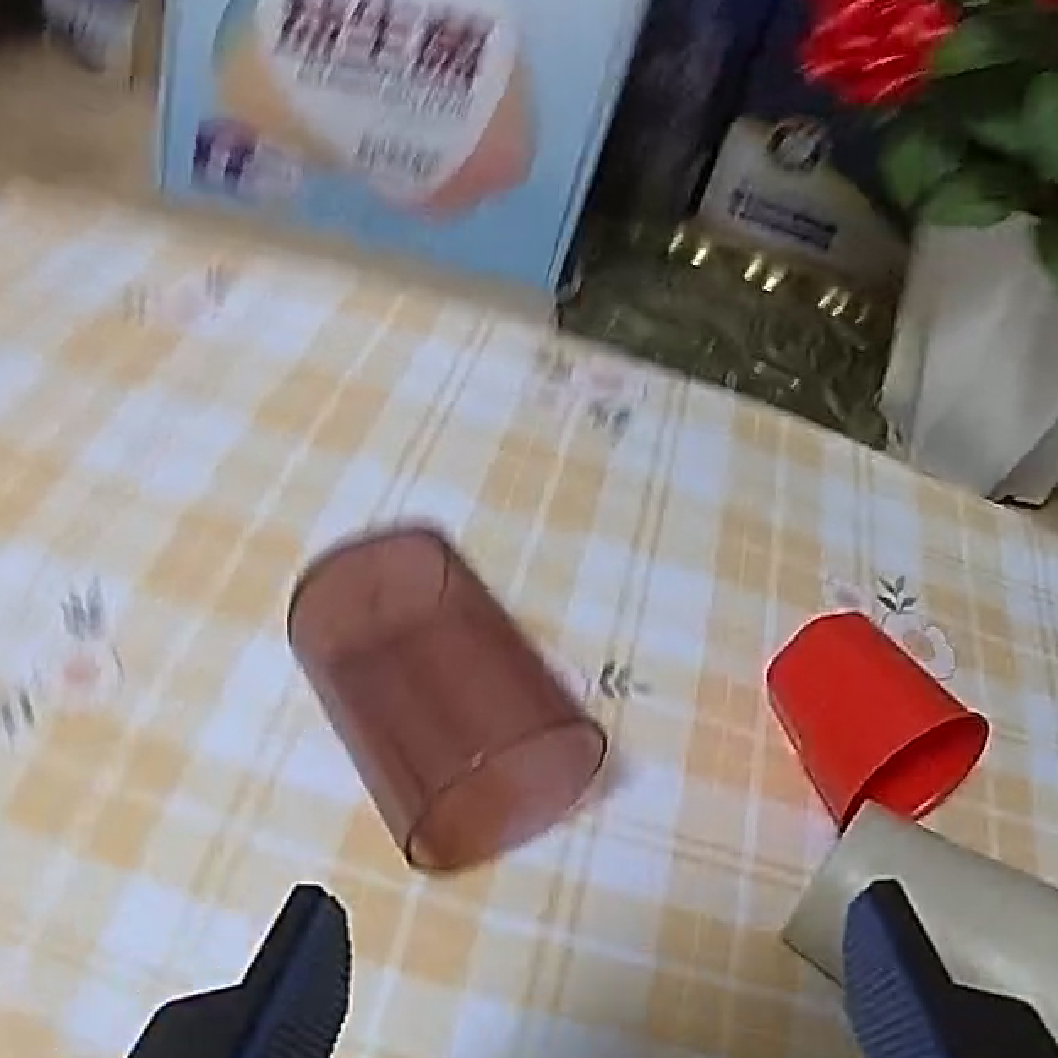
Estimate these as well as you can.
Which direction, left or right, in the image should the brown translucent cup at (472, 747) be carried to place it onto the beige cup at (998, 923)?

Right

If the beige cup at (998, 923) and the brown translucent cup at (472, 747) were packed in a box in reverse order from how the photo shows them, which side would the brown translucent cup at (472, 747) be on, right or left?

Right

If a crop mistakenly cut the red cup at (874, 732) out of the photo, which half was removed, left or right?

Right

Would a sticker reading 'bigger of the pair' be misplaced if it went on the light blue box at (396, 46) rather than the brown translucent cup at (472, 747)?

No

